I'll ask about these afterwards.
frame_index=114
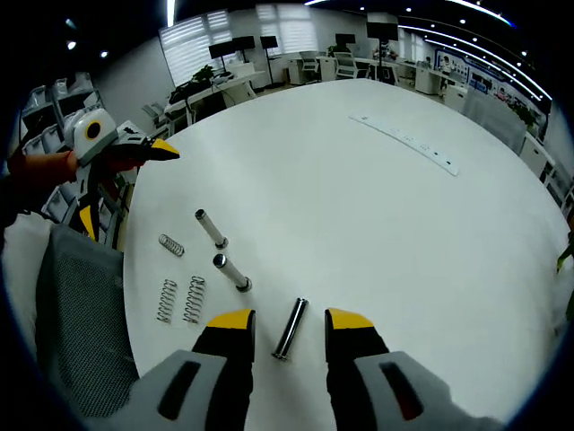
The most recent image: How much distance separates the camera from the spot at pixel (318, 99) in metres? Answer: 0.537
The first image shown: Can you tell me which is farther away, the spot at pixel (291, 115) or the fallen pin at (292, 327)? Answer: spot at pixel (291, 115)
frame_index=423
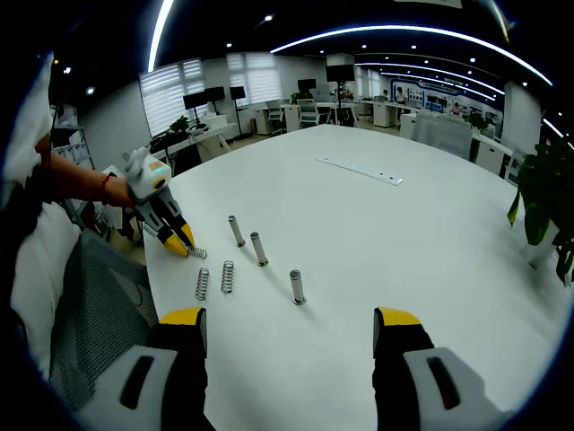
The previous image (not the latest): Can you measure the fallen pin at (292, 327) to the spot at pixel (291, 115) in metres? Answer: 0.485
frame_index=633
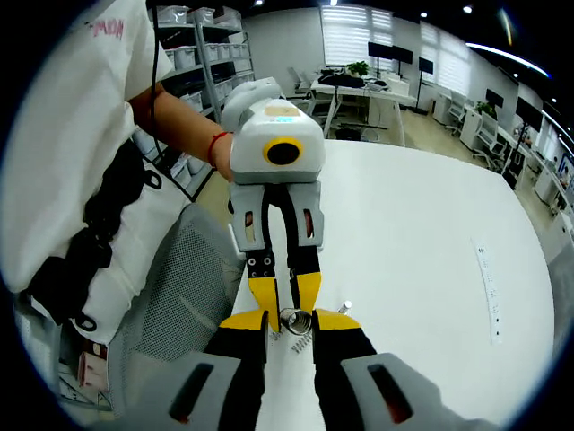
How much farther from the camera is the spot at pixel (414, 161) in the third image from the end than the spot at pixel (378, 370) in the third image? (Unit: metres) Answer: 0.227
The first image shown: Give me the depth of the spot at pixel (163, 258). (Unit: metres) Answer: 0.221
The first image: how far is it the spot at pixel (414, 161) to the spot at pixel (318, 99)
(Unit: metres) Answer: 0.424
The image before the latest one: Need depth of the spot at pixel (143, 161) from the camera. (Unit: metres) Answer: 0.221
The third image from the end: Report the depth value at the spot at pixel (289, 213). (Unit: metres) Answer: 0.238
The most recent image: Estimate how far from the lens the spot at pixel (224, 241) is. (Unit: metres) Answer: 0.351
